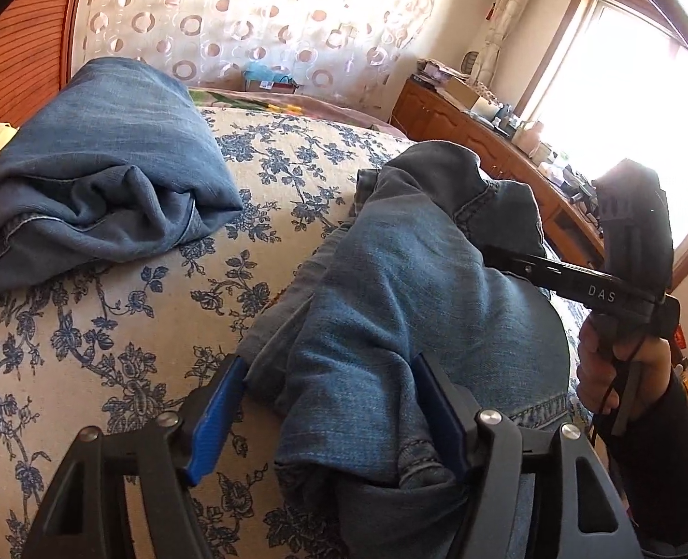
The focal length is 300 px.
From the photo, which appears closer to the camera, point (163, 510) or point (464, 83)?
point (163, 510)

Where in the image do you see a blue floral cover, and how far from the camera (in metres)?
(91, 338), 0.104 metres

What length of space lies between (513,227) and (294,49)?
200.3 centimetres

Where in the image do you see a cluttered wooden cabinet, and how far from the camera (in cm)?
(478,124), 143.3 cm

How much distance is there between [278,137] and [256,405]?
0.28 metres

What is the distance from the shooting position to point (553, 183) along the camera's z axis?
3.884 feet

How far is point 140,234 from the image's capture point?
4.82 inches

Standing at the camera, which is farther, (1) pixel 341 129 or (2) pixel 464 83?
(2) pixel 464 83

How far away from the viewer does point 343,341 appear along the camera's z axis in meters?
0.10

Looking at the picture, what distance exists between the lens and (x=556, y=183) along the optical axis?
119.5cm

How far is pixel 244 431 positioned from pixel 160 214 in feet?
0.36

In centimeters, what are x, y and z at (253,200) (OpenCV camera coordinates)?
(-6.8, -6.0, 21.2)

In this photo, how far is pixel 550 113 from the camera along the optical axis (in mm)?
1412

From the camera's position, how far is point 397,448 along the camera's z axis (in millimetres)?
81

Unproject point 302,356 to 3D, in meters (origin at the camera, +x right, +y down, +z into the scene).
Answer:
(-0.014, 0.026, 0.098)

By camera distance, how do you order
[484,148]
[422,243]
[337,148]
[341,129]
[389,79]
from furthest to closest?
[389,79]
[484,148]
[341,129]
[337,148]
[422,243]

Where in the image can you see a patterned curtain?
(247,13)

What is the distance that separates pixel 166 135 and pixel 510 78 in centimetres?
228.0

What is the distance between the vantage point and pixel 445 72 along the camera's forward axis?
161.0 cm

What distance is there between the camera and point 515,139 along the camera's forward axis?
1.48 m
